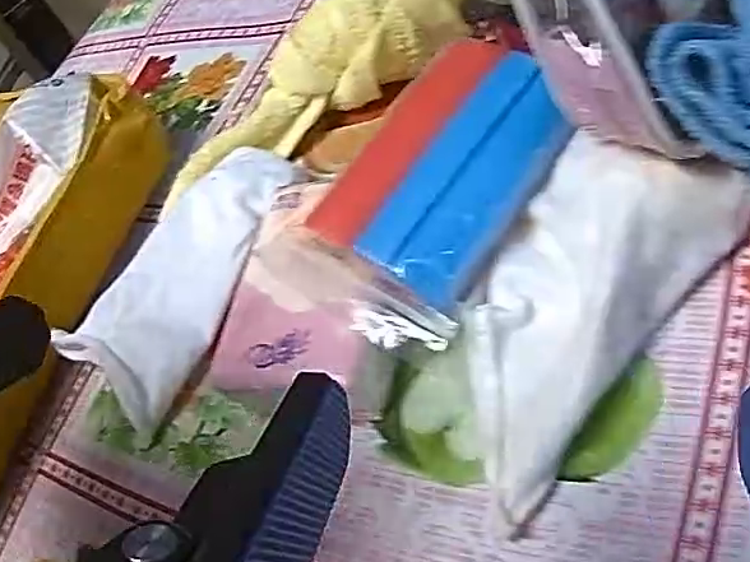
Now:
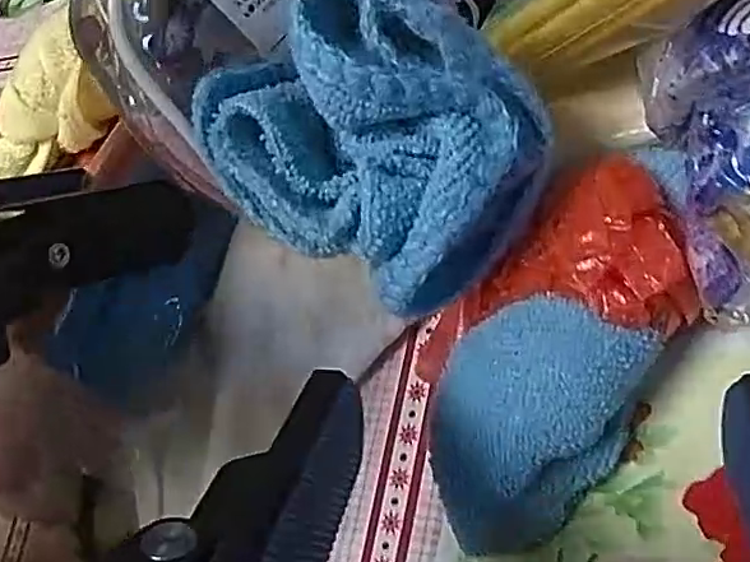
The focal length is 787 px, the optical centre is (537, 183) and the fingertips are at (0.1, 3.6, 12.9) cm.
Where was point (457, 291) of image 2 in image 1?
out of view
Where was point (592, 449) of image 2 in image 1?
out of view
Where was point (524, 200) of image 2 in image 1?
out of view
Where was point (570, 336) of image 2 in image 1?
out of view
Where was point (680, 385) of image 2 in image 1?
out of view
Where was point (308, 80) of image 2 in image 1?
[746, 37]
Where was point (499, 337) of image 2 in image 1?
out of view
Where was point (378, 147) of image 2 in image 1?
out of view
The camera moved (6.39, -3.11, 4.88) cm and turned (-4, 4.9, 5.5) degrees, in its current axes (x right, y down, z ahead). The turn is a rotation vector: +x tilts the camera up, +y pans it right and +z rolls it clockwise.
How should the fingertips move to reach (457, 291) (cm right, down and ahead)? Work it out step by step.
In image 1: out of view, so can't triangulate
Depth ≈ 13.1 cm
Right of the camera = (x − centre x) × depth / focal length = (457 − 537) × 13.1 / 787 = -1.3 cm
Down from the camera = (y − centre y) × depth / focal length = (291 − 183) × 13.1 / 787 = 1.8 cm
Offset = (right, down, depth) − fingertips = (-1.3, 1.8, 13.1) − (0.1, 3.6, 12.9) = (-1.4, -1.8, 0.2) cm
Between the fingers? maybe
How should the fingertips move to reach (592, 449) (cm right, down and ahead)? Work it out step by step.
In image 1: out of view, so can't triangulate
Depth ≈ 13.1 cm
Right of the camera ≈ 1.0 cm
Down from the camera ≈ 4.6 cm
Offset = (right, down, depth) − fingertips = (1.0, 4.6, 13.1) − (0.1, 3.6, 12.9) = (0.9, 1.0, 0.2) cm
Between the fingers? yes
